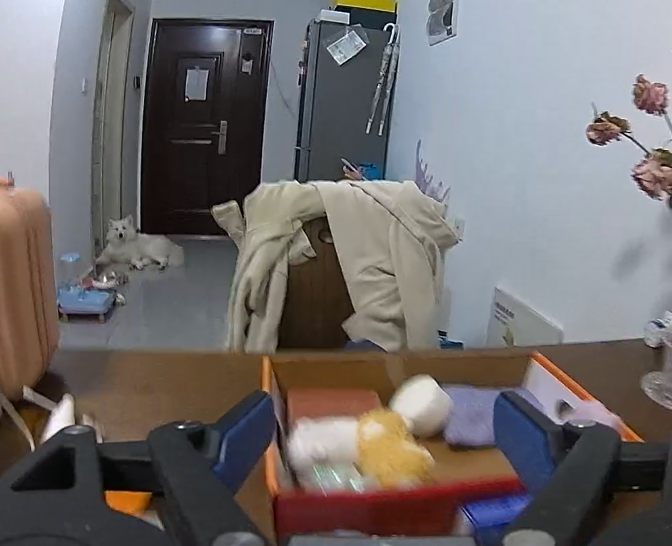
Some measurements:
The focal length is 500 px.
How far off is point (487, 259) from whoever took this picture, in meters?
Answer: The camera is 1.757 m from point (487, 259).
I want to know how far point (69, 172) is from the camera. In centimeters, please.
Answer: That's 267.1 cm.
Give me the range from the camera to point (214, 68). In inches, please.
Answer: It's roughly 171.8 in from the lens.
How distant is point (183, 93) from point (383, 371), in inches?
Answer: About 177.2 in.
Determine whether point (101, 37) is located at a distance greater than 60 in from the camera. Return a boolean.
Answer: True
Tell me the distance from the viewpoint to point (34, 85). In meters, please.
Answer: About 2.180 m.
